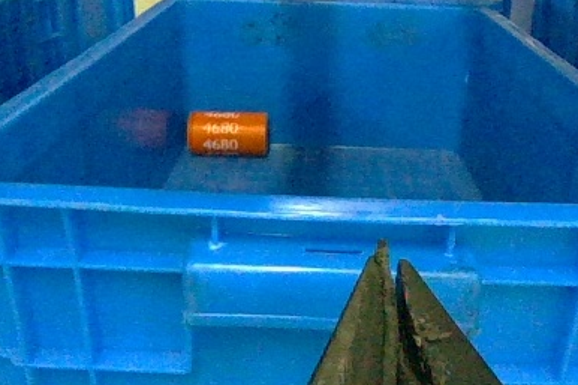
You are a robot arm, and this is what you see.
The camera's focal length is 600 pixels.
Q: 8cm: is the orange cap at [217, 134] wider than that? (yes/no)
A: No
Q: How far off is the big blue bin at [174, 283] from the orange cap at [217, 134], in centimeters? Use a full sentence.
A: The distance separating the orange cap at [217, 134] and the big blue bin at [174, 283] is roughly 38cm.
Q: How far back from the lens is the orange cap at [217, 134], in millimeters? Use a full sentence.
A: The camera is separated from the orange cap at [217, 134] by 599mm.
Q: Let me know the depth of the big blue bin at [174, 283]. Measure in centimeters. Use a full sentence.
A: In this image, the depth of the big blue bin at [174, 283] is roughly 22cm.
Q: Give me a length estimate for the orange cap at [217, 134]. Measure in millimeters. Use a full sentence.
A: The estimate for the length of the orange cap at [217, 134] is 79mm.
